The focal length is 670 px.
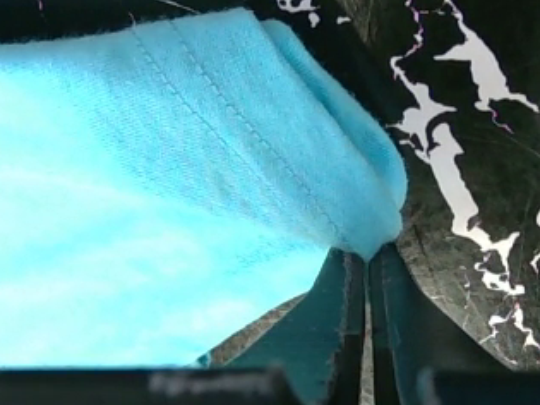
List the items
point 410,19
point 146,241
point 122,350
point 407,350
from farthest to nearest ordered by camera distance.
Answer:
point 122,350
point 146,241
point 410,19
point 407,350

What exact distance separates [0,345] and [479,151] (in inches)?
5.20

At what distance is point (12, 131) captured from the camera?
0.435 feet

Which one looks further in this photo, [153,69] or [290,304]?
[290,304]

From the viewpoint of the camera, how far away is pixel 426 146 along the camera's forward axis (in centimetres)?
13.5

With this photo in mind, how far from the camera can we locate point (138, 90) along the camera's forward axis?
12.5 cm

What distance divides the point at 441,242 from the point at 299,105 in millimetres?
49

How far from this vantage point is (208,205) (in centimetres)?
13.5

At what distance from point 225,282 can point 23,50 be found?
0.064 meters

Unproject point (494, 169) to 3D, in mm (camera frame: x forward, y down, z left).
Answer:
(134, -7, -46)

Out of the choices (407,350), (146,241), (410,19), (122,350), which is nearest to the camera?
(407,350)

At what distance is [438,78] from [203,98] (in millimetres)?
44

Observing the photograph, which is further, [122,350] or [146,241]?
[122,350]

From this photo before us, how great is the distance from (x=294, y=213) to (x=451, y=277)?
46mm

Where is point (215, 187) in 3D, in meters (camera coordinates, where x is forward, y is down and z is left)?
(0.132, -0.003, 0.010)

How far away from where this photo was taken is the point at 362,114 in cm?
13.0

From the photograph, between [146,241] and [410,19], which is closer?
[410,19]

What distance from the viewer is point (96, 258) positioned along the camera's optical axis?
6.19 inches

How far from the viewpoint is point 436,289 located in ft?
0.517

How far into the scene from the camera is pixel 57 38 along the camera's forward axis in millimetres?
139

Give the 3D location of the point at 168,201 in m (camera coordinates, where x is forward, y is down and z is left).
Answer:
(0.139, 0.000, 0.020)

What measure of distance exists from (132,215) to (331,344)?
0.069 m

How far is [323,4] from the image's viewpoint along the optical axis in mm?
121
